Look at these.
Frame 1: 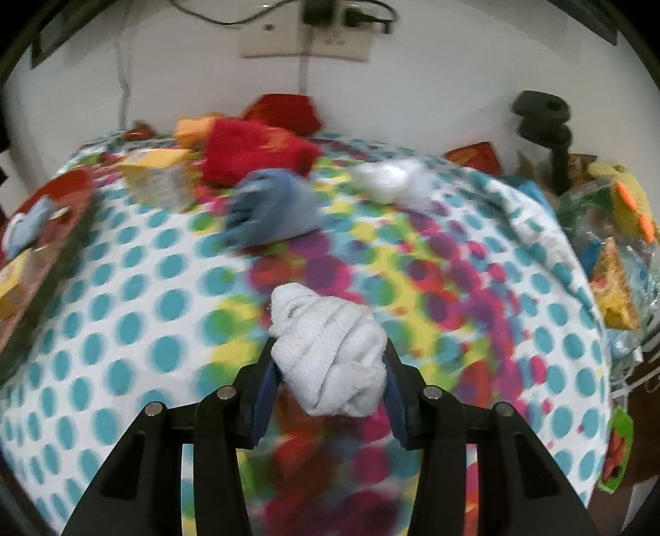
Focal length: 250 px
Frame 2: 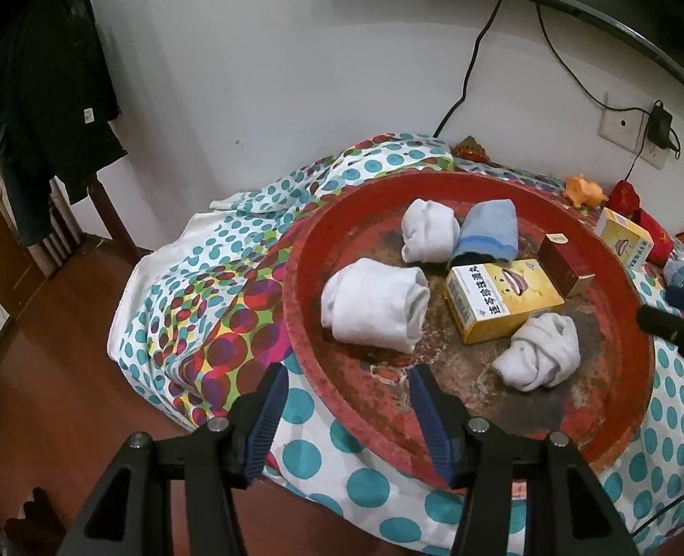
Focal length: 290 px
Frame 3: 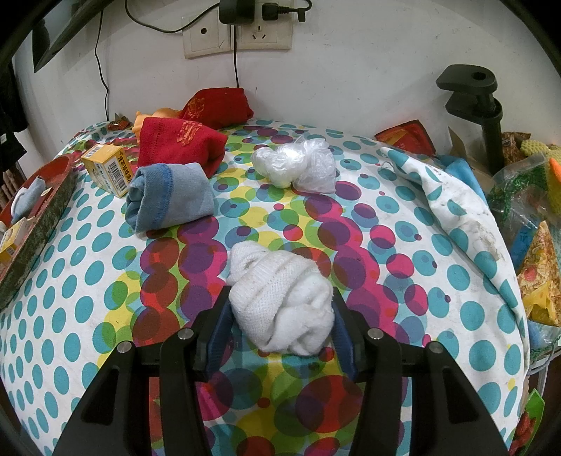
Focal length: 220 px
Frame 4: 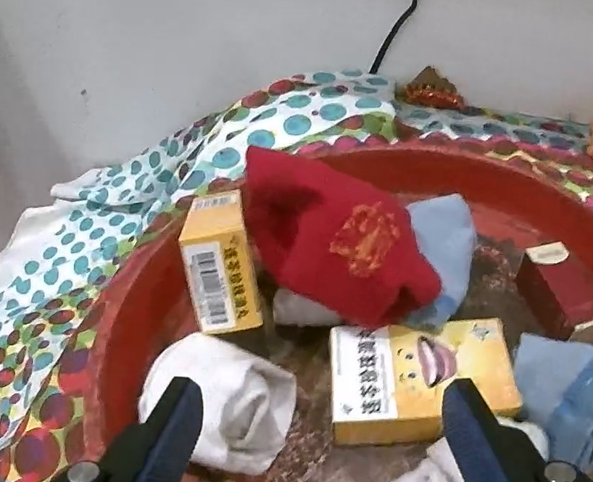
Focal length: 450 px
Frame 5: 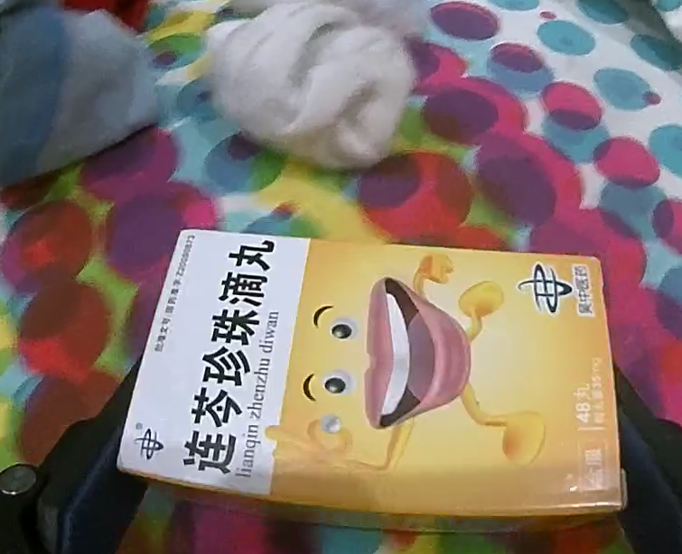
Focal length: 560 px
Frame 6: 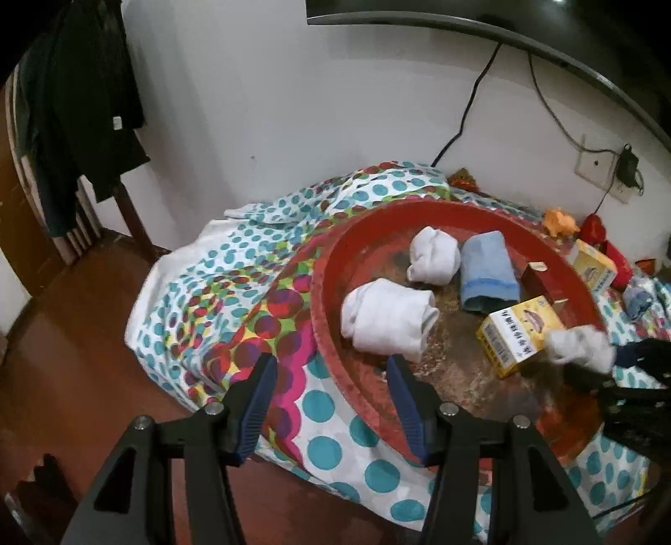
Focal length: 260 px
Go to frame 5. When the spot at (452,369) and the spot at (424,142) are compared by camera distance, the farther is the spot at (424,142).
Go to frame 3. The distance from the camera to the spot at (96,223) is 169 mm.
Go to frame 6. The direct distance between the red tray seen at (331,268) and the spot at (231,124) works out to 586 mm.
